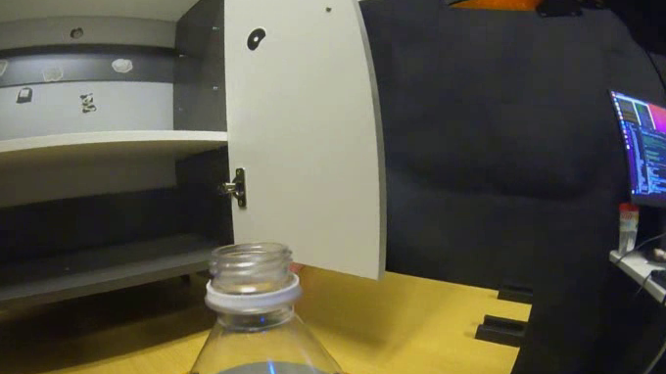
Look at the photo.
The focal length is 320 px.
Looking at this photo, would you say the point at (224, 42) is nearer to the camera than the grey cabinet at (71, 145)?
No.
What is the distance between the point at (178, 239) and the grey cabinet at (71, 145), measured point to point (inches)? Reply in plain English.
The actual distance between the point at (178, 239) and the grey cabinet at (71, 145) is close to 12.5 inches.
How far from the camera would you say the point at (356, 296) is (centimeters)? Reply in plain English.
From the lens, the point at (356, 296) is about 58.9 centimeters away.
